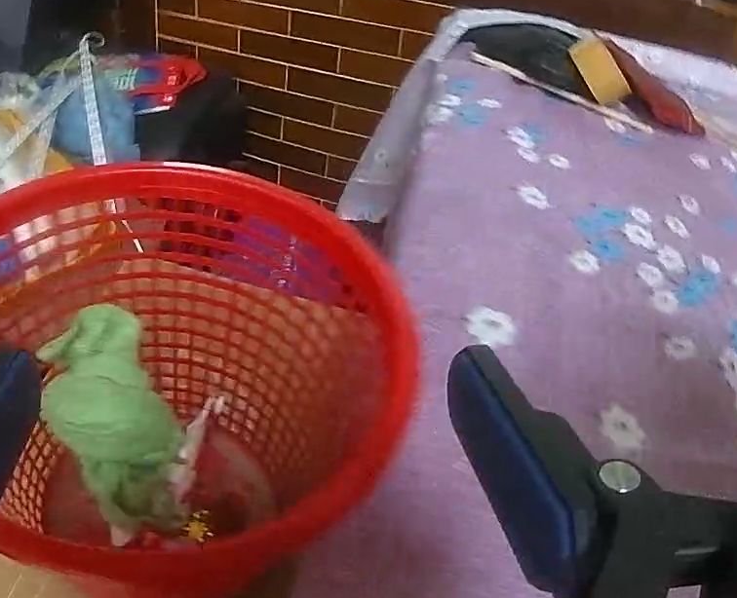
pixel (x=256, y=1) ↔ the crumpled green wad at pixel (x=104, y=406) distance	0.89 meters.
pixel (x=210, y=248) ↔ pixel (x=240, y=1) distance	0.84 meters.
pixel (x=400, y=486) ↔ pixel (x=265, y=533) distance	0.07 meters.
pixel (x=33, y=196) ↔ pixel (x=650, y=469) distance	0.31 meters.
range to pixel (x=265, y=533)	0.16 meters.
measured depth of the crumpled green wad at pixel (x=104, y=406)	0.28 meters.
